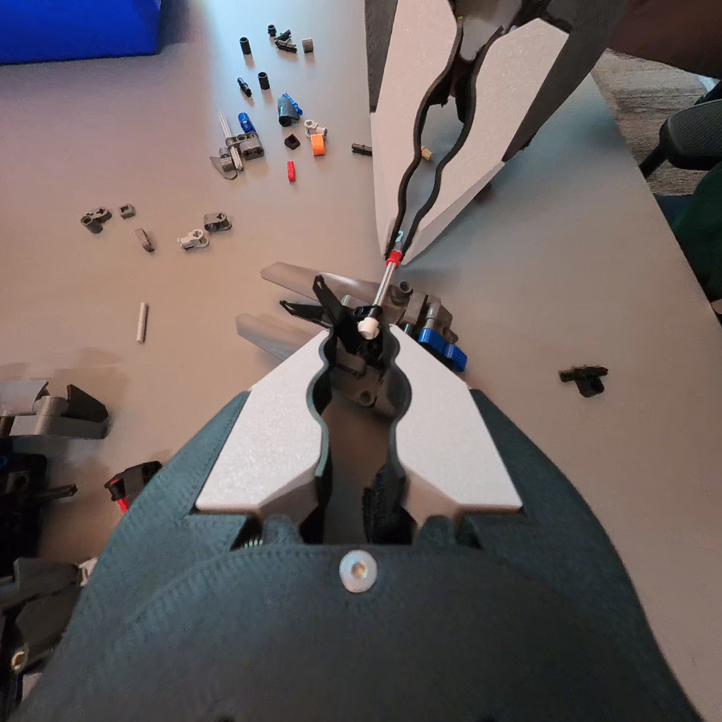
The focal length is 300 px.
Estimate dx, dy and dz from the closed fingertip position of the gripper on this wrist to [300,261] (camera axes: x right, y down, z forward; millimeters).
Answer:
(-37, -46, 36)

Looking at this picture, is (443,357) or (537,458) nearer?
(537,458)

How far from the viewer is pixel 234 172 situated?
208 mm

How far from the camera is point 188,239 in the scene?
0.184 meters

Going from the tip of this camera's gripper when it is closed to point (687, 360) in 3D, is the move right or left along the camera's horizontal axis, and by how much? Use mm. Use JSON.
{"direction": "right", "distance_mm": 182}

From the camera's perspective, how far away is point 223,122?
0.216m

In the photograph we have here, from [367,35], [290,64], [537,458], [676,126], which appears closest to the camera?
[537,458]

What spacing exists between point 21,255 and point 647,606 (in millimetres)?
379

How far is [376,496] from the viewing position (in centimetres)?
14.4

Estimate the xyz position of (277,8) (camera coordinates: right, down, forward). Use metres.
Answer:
(-0.076, -0.319, 0.274)

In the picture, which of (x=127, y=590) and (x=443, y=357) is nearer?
(x=127, y=590)

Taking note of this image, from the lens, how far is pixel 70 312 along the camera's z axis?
174 mm

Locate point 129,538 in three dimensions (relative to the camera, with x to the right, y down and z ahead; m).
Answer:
(-0.044, 0.034, 0.057)

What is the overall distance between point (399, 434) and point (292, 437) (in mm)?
28

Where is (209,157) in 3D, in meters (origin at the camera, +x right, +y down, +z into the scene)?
(-0.107, -0.144, 0.214)

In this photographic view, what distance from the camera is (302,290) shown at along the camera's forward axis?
162mm

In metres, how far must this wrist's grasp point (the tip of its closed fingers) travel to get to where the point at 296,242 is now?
0.083

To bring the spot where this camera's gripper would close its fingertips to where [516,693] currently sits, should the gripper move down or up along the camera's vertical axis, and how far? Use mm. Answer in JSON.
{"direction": "down", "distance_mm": 57}

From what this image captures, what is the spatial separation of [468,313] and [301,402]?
0.126 metres

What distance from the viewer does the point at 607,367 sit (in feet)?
0.549

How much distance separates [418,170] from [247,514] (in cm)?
23.3

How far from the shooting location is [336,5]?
277 mm

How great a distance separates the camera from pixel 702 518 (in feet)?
0.469

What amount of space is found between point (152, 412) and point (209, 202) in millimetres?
140

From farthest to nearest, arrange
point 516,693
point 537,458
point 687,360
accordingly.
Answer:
point 687,360 → point 537,458 → point 516,693

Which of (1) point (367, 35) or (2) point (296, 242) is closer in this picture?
(1) point (367, 35)

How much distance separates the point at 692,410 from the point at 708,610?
0.090 m
